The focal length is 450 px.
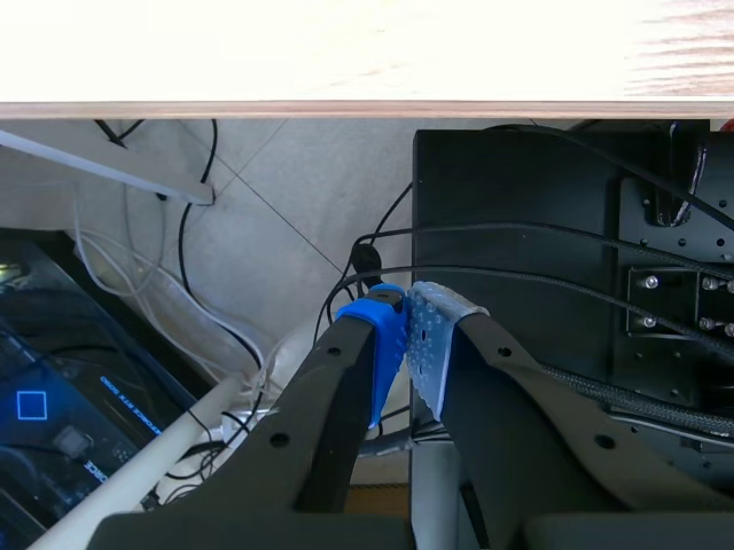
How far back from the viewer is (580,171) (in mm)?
353

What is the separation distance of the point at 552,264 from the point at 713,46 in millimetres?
247

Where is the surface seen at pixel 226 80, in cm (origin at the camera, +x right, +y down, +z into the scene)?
(-4.0, -5.7, 12.5)

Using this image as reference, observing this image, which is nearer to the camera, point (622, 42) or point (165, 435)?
point (622, 42)

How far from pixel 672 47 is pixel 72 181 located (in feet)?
3.28

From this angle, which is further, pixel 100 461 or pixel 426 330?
pixel 100 461

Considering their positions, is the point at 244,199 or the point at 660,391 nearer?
the point at 660,391

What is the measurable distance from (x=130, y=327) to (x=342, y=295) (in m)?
0.39

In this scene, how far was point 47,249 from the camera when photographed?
0.80m

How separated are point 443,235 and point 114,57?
0.27 m

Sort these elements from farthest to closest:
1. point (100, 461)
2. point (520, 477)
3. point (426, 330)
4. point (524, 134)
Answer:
point (100, 461) > point (524, 134) > point (426, 330) > point (520, 477)

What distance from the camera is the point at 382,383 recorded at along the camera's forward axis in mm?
113

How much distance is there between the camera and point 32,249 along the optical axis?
78.4cm

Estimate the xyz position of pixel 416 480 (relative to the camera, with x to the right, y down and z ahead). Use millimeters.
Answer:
(40, 168, 383)

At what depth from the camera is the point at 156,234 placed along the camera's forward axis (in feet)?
2.85

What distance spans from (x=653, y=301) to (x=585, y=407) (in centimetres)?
33.6

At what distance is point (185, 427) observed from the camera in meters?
0.58

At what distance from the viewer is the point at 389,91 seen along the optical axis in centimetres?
12.5

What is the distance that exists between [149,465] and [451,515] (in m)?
0.33

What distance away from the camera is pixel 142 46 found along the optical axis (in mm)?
124

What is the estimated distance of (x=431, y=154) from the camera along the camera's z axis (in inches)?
13.93

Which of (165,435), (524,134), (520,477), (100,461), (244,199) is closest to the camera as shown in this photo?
(520,477)

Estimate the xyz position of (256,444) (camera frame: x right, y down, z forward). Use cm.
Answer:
(-1.7, 2.3, 6.5)
